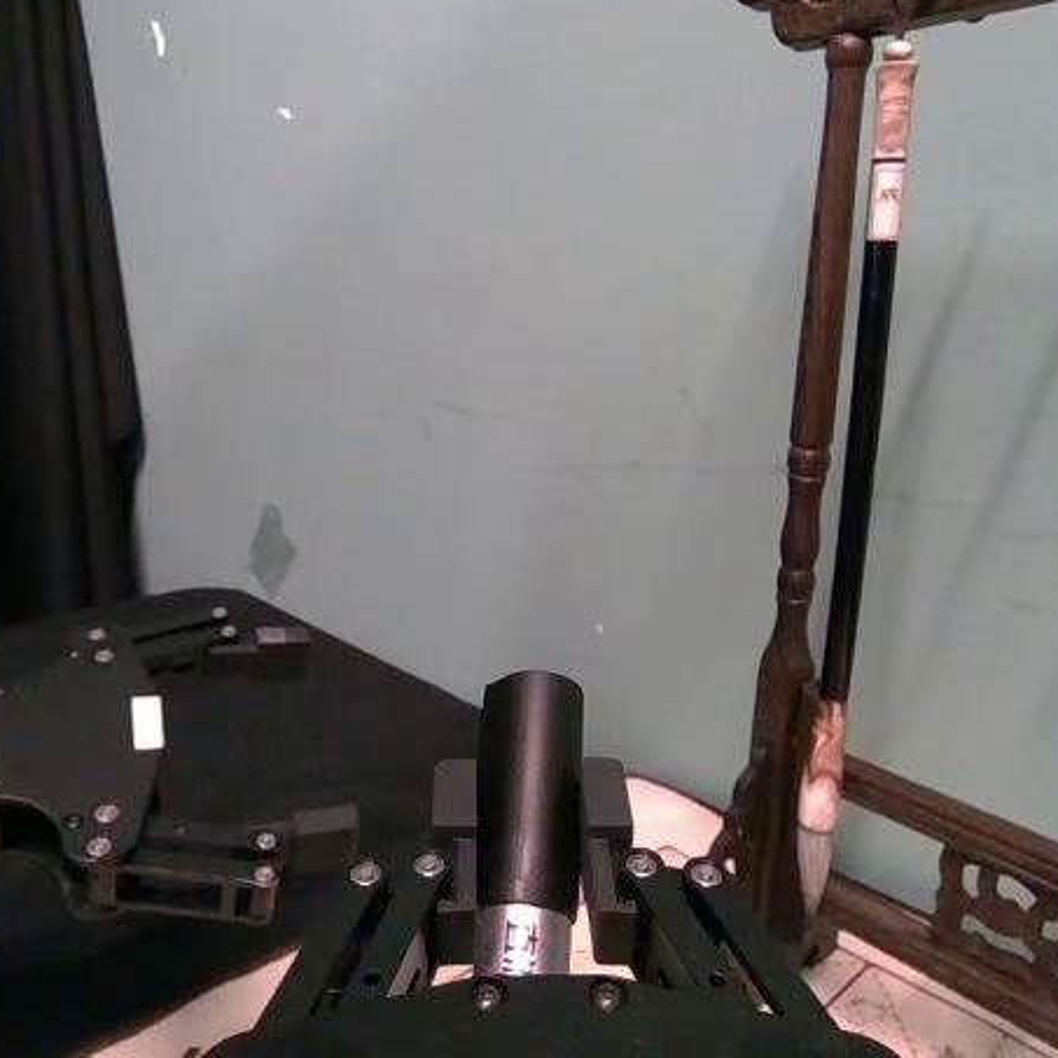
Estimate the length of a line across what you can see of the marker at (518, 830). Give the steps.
Physical size ~ 1.8 cm
Opposite edges: (478, 829), (583, 832)
Size in the image = sqrt((583 - 478)**2 + (832 - 829)**2) = 105 px
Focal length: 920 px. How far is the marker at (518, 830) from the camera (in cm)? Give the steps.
Distance from the camera = focal length * physical size / size in the image = 920 * 1.8 / 105 = 15.8 cm
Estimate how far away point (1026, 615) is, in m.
0.34
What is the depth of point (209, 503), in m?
0.77
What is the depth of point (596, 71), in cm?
44.0
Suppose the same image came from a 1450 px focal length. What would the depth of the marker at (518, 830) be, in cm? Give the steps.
Distance from the camera = focal length * physical size / size in the image = 1450 * 1.8 / 105 = 24.9 cm
